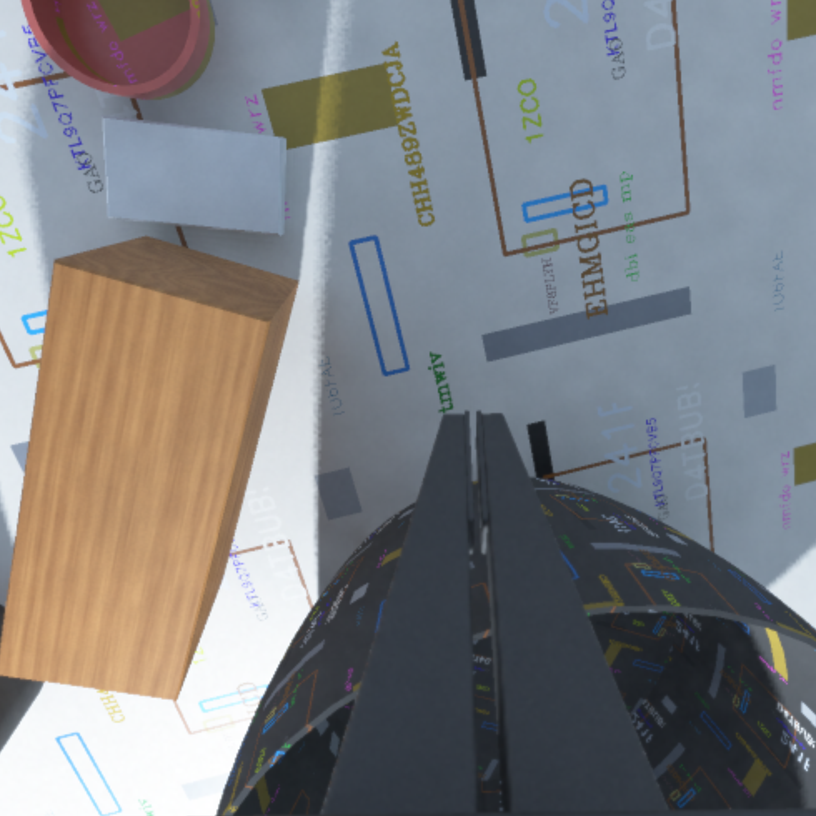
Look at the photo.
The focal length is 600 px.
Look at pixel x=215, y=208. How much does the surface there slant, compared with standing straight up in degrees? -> 90 degrees.
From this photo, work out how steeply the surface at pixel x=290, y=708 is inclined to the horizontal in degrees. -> 87 degrees.
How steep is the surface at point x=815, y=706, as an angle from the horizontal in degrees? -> 81 degrees.
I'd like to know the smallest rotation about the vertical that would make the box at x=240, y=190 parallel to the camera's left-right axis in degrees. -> 5 degrees.
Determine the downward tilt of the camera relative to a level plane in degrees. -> 69 degrees.
